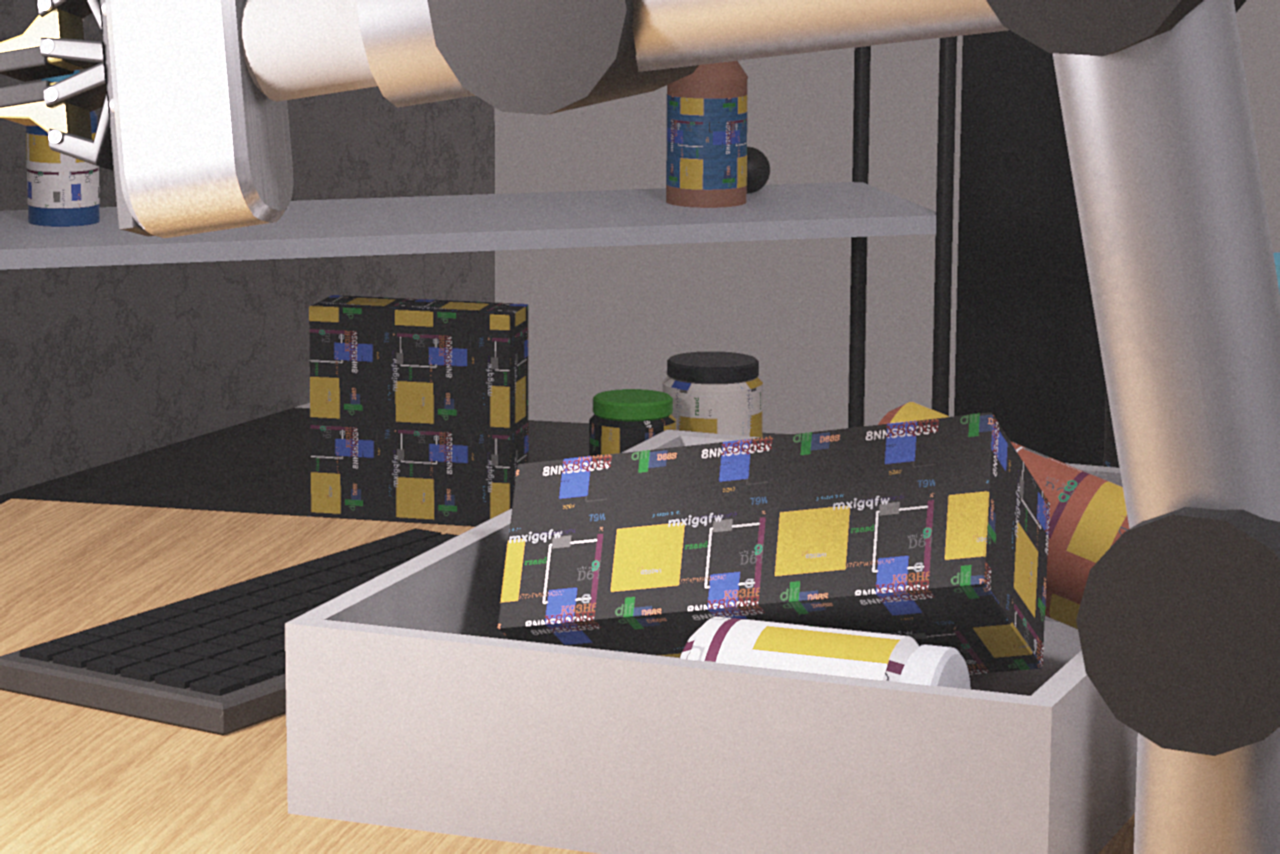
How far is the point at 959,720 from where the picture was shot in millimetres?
1341

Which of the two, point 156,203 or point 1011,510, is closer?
point 156,203

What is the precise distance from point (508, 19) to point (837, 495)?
31.8 centimetres

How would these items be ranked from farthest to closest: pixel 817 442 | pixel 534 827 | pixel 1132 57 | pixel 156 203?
pixel 817 442
pixel 534 827
pixel 156 203
pixel 1132 57

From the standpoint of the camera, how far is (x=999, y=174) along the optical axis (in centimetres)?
433.7

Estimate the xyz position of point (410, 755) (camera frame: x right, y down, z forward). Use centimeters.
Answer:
(-8.6, 12.4, 142.6)

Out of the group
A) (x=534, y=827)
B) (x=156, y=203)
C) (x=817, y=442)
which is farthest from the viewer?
(x=817, y=442)

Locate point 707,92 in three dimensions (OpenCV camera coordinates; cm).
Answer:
(5.5, -27.3, 309.0)

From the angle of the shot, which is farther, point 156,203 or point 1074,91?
point 156,203

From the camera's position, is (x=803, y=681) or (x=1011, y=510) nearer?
(x=803, y=681)

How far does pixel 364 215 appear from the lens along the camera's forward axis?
3.06 meters

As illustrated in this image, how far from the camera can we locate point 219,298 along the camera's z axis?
625.7 cm

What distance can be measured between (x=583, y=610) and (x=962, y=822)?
22.5cm

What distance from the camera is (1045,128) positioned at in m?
4.31

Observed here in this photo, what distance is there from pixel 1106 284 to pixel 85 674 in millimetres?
603

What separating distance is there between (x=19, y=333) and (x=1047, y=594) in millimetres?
4379

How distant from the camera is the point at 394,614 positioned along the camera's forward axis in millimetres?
1502

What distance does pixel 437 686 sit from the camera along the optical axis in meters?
1.42

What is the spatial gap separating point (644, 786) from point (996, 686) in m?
0.28

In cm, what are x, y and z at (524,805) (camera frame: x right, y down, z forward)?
(-4.3, 14.1, 141.2)

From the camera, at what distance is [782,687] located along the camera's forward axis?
136.4 centimetres

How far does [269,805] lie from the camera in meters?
1.46

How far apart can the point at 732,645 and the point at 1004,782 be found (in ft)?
0.52
